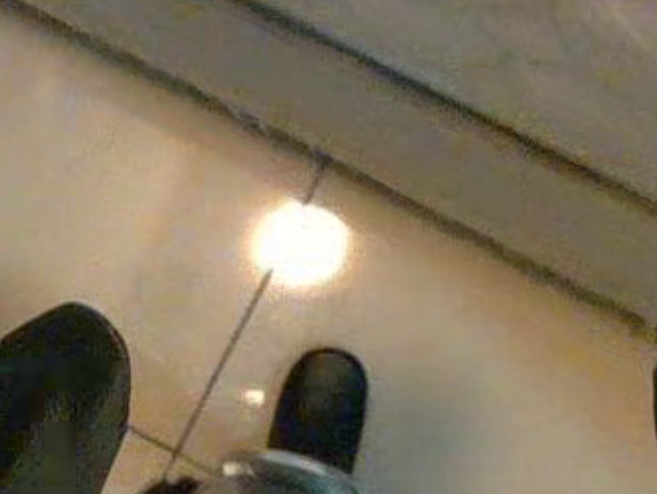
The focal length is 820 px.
Input: The point at (426, 107) vs the point at (314, 350): is the first one farther from the camera?
Output: no
Input: Is the point at (316, 260) further away from the camera than the point at (424, 21)?
Output: yes
Input: At what distance from the camera does the point at (236, 171) appear? Reply in plain English.
Output: The distance between the lens and the point at (236, 171) is 63cm.
Input: the camera and the point at (145, 155) more than 160cm apart?
Output: no
